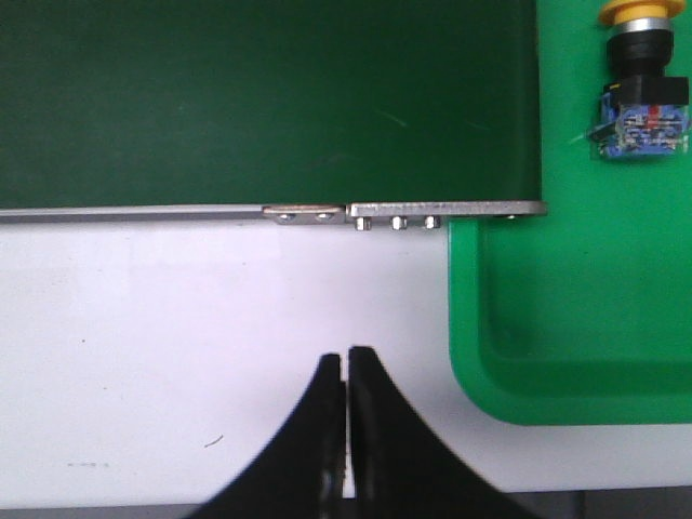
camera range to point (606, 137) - 27.1 cm
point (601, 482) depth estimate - 27.7 cm
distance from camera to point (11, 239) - 27.7 cm
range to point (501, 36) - 22.3 cm
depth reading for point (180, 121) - 21.3 cm
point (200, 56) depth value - 21.3 cm
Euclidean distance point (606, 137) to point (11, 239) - 31.0 cm
